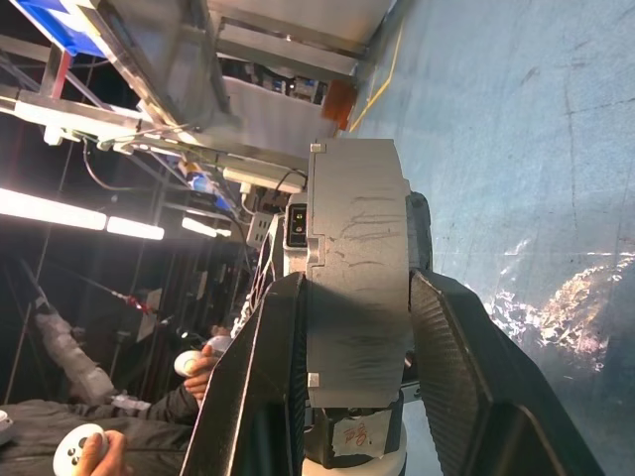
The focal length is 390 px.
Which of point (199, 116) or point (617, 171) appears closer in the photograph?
point (617, 171)

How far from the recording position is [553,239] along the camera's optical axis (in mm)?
184

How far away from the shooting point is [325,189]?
4.09 inches

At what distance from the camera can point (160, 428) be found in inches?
36.42

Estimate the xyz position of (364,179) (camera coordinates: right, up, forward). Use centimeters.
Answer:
(1.3, 1.6, 10.5)

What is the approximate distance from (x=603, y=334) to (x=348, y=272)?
0.116 m

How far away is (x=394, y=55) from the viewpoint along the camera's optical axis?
0.671 metres

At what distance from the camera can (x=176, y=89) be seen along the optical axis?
785 millimetres

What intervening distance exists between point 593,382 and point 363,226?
0.118 metres

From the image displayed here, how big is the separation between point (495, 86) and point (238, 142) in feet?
2.452

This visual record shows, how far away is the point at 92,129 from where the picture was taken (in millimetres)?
823

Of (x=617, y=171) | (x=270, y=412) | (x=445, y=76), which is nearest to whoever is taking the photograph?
(x=270, y=412)

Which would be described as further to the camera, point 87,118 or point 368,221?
point 87,118

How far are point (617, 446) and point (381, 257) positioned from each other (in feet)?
0.374

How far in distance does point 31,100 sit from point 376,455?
0.966 m

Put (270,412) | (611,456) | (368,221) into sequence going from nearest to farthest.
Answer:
(270,412)
(368,221)
(611,456)

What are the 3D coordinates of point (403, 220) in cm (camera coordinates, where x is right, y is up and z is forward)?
(2.2, 0.5, 9.8)

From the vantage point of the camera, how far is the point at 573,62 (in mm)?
200

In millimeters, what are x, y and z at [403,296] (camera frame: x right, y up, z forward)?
(21, -14, 95)

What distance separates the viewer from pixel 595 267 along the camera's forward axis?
15.4 centimetres

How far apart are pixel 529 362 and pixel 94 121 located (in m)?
0.933

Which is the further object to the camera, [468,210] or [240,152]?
[240,152]

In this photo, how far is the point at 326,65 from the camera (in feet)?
3.298
